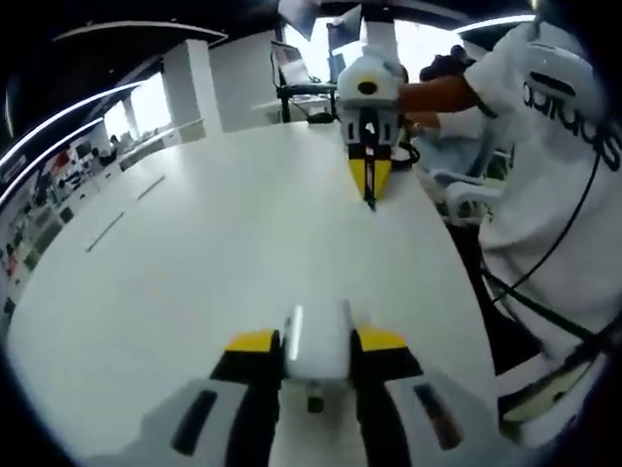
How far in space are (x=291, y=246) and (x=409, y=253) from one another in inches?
4.35

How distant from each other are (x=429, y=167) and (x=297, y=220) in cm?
80.7

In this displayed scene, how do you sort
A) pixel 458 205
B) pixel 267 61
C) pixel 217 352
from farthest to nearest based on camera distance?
pixel 267 61
pixel 458 205
pixel 217 352

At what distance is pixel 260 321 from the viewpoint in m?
0.14

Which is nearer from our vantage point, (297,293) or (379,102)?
(297,293)

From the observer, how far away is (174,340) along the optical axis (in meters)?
0.13

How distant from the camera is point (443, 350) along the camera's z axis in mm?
104

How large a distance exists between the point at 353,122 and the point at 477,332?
273 millimetres

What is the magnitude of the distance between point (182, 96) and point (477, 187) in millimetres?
4893

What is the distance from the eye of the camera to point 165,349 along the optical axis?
119 millimetres

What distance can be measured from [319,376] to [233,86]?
5.34m

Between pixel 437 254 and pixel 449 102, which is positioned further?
pixel 449 102

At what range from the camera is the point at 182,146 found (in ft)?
2.62

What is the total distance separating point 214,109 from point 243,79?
0.96m

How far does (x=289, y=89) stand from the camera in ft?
2.44

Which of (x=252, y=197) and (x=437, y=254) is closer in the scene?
(x=437, y=254)

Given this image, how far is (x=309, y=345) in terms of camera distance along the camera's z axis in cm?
9.2

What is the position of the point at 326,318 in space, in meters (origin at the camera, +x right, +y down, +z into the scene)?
(0.008, 0.044, 0.103)

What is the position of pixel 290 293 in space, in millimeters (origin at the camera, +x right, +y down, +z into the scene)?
(-16, 46, 158)

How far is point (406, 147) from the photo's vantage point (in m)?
0.39

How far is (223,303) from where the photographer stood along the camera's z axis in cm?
15.4

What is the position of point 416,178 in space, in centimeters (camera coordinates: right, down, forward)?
(16.3, -8.5, 28.9)

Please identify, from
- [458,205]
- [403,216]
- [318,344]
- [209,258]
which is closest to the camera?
[318,344]
